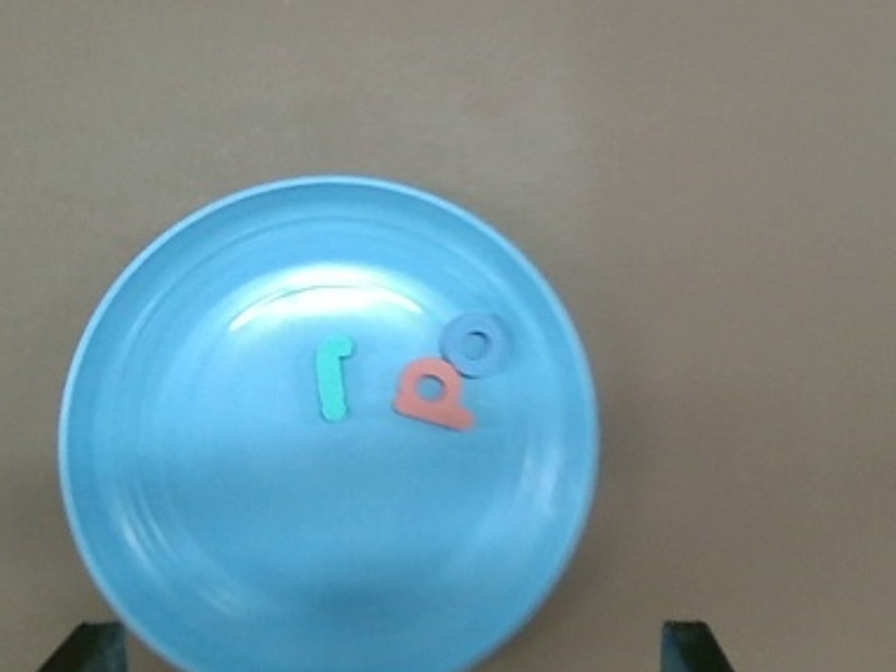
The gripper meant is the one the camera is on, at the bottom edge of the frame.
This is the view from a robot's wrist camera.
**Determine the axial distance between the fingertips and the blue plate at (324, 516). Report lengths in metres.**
0.188

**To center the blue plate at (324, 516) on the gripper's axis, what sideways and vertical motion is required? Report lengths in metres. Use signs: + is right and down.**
[-0.041, 0.040]

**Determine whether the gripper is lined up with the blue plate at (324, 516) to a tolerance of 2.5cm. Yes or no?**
No

